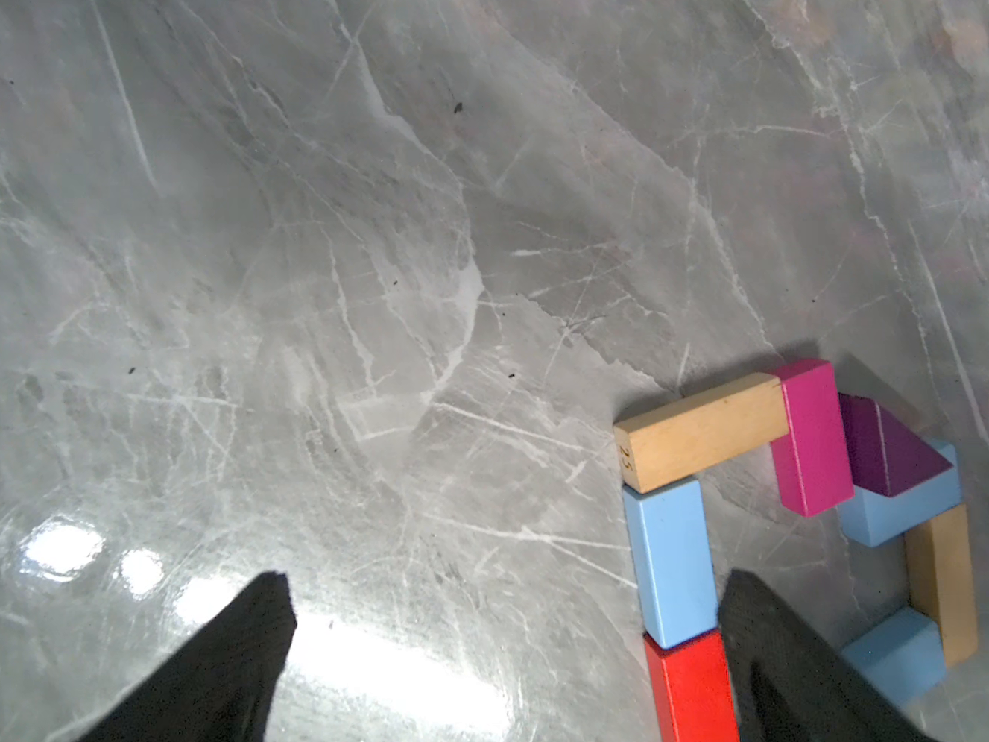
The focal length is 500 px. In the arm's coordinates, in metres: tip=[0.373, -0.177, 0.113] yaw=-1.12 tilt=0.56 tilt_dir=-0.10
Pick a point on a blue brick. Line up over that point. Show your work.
Blue brick: at (899, 657)
Going straight down, the gripper lands at: (436, 455)
Gap right in the image ≈ 0.220 m
Gap up in the image ≈ -0.105 m
Image right, in the arm's axes = (cos(yaw), sin(yaw)) = (cos(-1.12), sin(-1.12)) = (0.436, -0.900)
Image up, in the arm's axes = (-sin(yaw), cos(yaw)) = (0.900, 0.436)
Move = gap right × image right + gap up × image up = 0.220 × (0.436, -0.900) + (-0.105) × (0.900, 0.436) = (0.001, -0.244) m
New position = tip + move = (0.373, -0.177) + (0.001, -0.244) = (0.374, -0.421) m
Distance to move = √(0.001² + (-0.244)²) = 0.244 m
Lined up before moving (within 0.02 m)? 0.244 ≥ 0.02, so no
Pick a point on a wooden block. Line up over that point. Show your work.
Wooden block: at (725, 420)
Going straight down, the gripper lands at: (436, 455)
Gap right in the image ≈ 0.118 m
Gap up in the image ≈ 0.007 m
Image right, in the arm's axes = (cos(yaw), sin(yaw)) = (cos(-1.12), sin(-1.12)) = (0.436, -0.900)
Image up, in the arm's axes = (-sin(yaw), cos(yaw)) = (0.900, 0.436)
Move = gap right × image right + gap up × image up = 0.118 × (0.436, -0.900) + 0.007 × (0.900, 0.436) = (0.058, -0.103) m
New position = tip + move = (0.373, -0.177) + (0.058, -0.103) = (0.431, -0.280) m
Distance to move = √(0.058² + (-0.103)²) = 0.118 m
Lined up before moving (within 0.02 m)? 0.118 ≥ 0.02, so no
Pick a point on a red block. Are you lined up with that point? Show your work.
Red block: at (685, 670)
Going straight down, the gripper lands at: (436, 455)
Gap right in the image ≈ 0.100 m
Gap up in the image ≈ -0.088 m
Image right, in the arm's axes = (cos(yaw), sin(yaw)) = (cos(-1.12), sin(-1.12)) = (0.436, -0.900)
Image up, in the arm's axes = (-sin(yaw), cos(yaw)) = (0.900, 0.436)
Move = gap right × image right + gap up × image up = 0.100 × (0.436, -0.900) + (-0.088) × (0.900, 0.436) = (-0.036, -0.128) m
New position = tip + move = (0.373, -0.177) + (-0.036, -0.128) = (0.337, -0.305) m
Distance to move = √((-0.036)² + (-0.128)²) = 0.133 m
Lined up (within 0.02 m)? 0.133 ≥ 0.02, so no
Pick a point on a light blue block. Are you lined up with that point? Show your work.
Light blue block: at (665, 517)
Going straight down, the gripper lands at: (436, 455)
Gap right in the image ≈ 0.089 m
Gap up in the image ≈ -0.027 m
Image right, in the arm's axes = (cos(yaw), sin(yaw)) = (cos(-1.12), sin(-1.12)) = (0.436, -0.900)
Image up, in the arm's axes = (-sin(yaw), cos(yaw)) = (0.900, 0.436)
Move = gap right × image right + gap up × image up = 0.089 × (0.436, -0.900) + (-0.027) × (0.900, 0.436) = (0.015, -0.092) m
New position = tip + move = (0.373, -0.177) + (0.015, -0.092) = (0.388, -0.269) m
Distance to move = √(0.015² + (-0.092)²) = 0.093 m
Lined up (within 0.02 m)? 0.093 ≥ 0.02, so no
